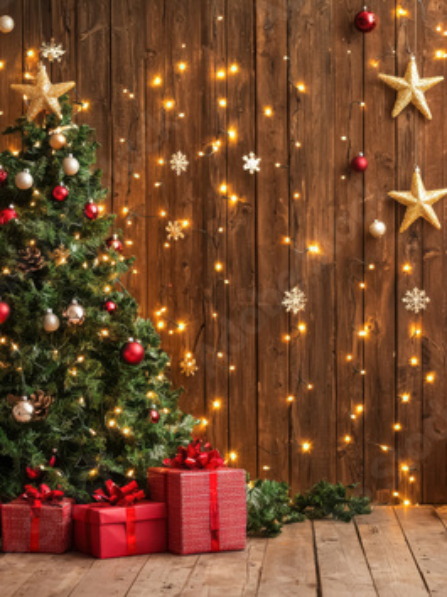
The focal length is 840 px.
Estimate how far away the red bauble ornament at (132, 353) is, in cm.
347.3
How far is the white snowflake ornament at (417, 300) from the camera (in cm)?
406.2
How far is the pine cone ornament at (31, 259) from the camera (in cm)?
347.7
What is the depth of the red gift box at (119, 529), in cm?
326.2
